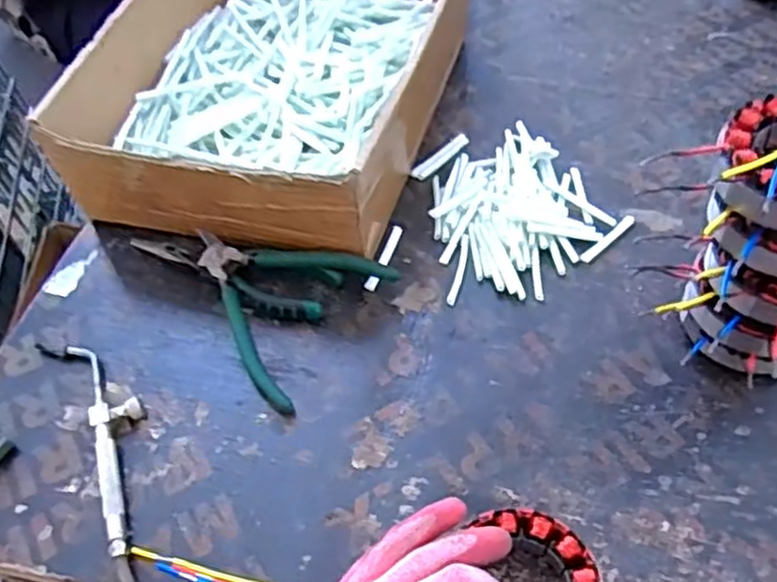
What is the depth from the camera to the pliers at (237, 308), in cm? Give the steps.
Edges: (131, 241), (395, 279)
True span parallel to the image plane ≈ 18.9 cm
Span in pixels = √((395 − 131)² + (279 − 241)²) = 267 px
Focal length ≈ 700 px
Distance from the camera = focal length × true span / span in pixels = 700 × 18.9 / 267 = 49.6 cm
